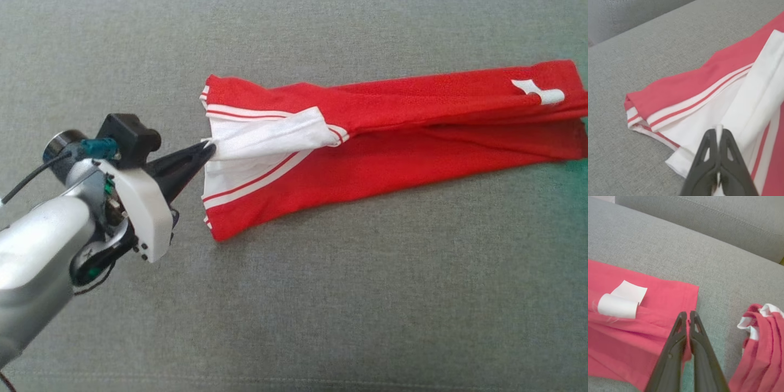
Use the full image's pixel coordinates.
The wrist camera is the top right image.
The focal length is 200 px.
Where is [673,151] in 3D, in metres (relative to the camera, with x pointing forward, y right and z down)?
(0.186, -0.011, 0.050)

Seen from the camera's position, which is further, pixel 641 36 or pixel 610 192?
pixel 641 36

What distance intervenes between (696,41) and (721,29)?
43 millimetres

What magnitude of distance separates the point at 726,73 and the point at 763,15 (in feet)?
0.513

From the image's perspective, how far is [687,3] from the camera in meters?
0.522

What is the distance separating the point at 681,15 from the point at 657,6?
18.1cm

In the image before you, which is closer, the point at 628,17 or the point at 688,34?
the point at 688,34

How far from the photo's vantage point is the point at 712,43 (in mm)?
270

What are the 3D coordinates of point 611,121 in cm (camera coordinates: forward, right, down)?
(21.8, -7.6, 2.5)

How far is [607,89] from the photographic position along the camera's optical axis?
0.248 meters

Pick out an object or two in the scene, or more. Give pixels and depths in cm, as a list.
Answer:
- white cloth (766, 84): 14.3 cm

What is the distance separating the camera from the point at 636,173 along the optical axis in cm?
17.9

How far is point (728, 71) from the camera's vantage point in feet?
0.656

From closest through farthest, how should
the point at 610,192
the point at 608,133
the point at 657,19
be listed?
the point at 610,192, the point at 608,133, the point at 657,19

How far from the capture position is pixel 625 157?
7.48 inches

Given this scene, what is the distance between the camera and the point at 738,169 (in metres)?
0.073

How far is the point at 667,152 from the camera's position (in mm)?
186

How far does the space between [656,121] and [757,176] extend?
0.102 m
